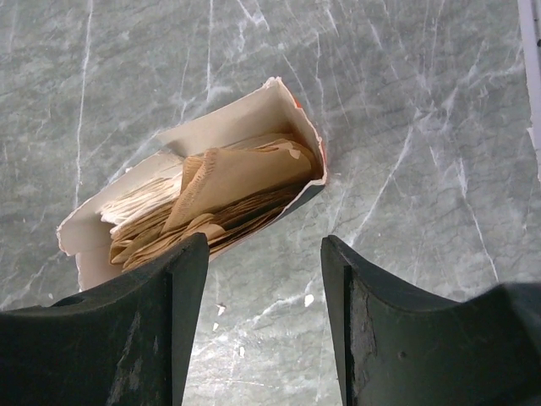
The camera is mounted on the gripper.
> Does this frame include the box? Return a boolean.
True
